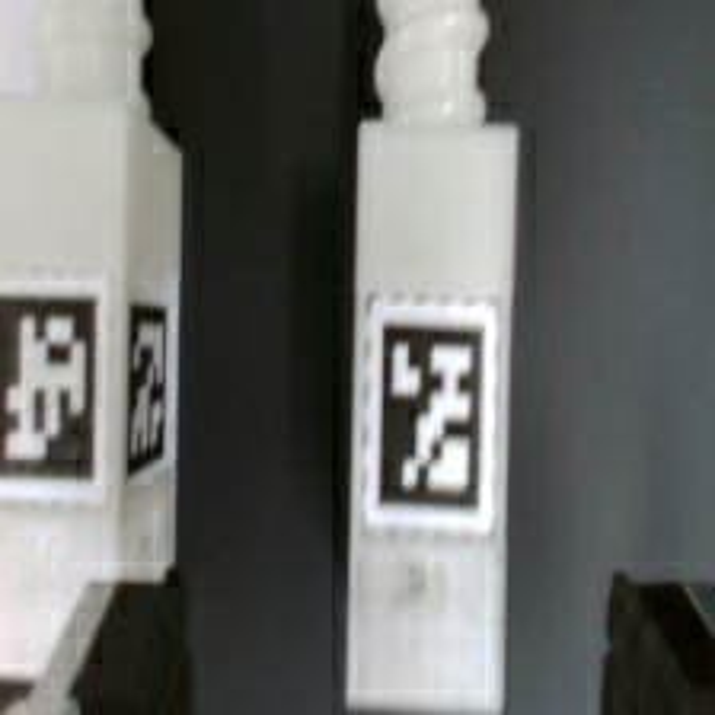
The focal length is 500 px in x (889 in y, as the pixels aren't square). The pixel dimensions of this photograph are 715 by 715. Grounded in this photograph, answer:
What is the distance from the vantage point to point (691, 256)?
0.426 ft

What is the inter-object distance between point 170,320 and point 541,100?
0.098 meters

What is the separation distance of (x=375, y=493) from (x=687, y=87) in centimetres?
10.2

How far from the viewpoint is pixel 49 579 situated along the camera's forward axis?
0.322 ft

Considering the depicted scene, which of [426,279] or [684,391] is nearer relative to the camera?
[426,279]

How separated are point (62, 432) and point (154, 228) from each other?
0.031m

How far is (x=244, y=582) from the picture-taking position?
5.08 inches

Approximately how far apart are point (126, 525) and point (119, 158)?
0.041m

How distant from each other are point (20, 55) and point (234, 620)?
97 millimetres

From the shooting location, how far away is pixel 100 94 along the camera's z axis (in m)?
0.107

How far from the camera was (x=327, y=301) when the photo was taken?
0.129 metres

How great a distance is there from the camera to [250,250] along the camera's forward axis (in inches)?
5.07

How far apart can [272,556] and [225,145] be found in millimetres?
60

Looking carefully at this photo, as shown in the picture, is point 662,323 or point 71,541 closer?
point 71,541

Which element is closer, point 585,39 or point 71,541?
point 71,541

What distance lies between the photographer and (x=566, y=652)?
0.426ft

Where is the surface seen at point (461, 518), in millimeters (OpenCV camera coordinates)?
(19, 18, 99)

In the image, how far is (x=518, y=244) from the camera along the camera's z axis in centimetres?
12.9

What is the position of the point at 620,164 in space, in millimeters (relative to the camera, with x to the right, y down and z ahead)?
(66, -27, 129)

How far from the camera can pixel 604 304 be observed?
130 millimetres

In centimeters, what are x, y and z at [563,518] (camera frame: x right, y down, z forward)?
(5.2, 2.4, 13.0)
